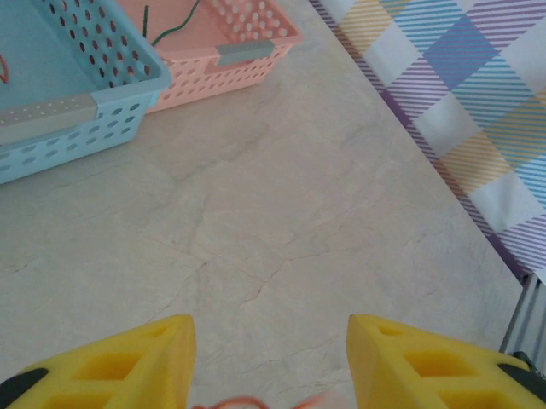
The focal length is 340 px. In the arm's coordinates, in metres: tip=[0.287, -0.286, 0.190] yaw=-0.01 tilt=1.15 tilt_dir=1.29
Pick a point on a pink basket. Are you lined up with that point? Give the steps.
Pink basket: pixel (245, 50)
Going straight down, the gripper lands at: (134, 393)
Gap right in the image: about 0.018 m
Gap up in the image: about 0.271 m
Image right, in the arm's axes = (cos(yaw), sin(yaw)) = (cos(-0.01), sin(-0.01)) = (1.000, -0.010)
Image up, in the arm's axes = (-sin(yaw), cos(yaw)) = (0.010, 1.000)
Move = gap right * image right + gap up * image up = 0.018 * (1.000, -0.010) + 0.271 * (0.010, 1.000) = (0.021, 0.271) m
Target = tip + move = (0.287, -0.286) + (0.021, 0.271) = (0.308, -0.015) m
Length of the move = sqrt(0.021^2 + 0.271^2) = 0.272 m
Lined up (within 0.02 m)? 0.272 >= 0.02, so no
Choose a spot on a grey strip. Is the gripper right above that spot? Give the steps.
Grey strip: pixel (29, 121)
Going straight down, the gripper lands at: (134, 393)
Gap right in the image: about -0.098 m
Gap up in the image: about 0.112 m
Image right, in the arm's axes = (cos(yaw), sin(yaw)) = (cos(-0.01), sin(-0.01)) = (1.000, -0.010)
Image up, in the arm's axes = (-sin(yaw), cos(yaw)) = (0.010, 1.000)
Move = gap right * image right + gap up * image up = -0.098 * (1.000, -0.010) + 0.112 * (0.010, 1.000) = (-0.097, 0.113) m
Target = tip + move = (0.287, -0.286) + (-0.097, 0.113) = (0.190, -0.173) m
Length of the move = sqrt((-0.097)^2 + 0.113^2) = 0.149 m
Lined up (within 0.02 m)? 0.149 >= 0.02, so no
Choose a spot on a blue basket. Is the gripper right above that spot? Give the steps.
Blue basket: pixel (86, 80)
Going straight down, the gripper lands at: (134, 393)
Gap right in the image: about -0.099 m
Gap up in the image: about 0.240 m
Image right, in the arm's axes = (cos(yaw), sin(yaw)) = (cos(-0.01), sin(-0.01)) = (1.000, -0.010)
Image up, in the arm's axes = (-sin(yaw), cos(yaw)) = (0.010, 1.000)
Move = gap right * image right + gap up * image up = -0.099 * (1.000, -0.010) + 0.240 * (0.010, 1.000) = (-0.097, 0.241) m
Target = tip + move = (0.287, -0.286) + (-0.097, 0.241) = (0.190, -0.045) m
Length of the move = sqrt((-0.097)^2 + 0.241^2) = 0.260 m
Lined up (within 0.02 m)? 0.260 >= 0.02, so no
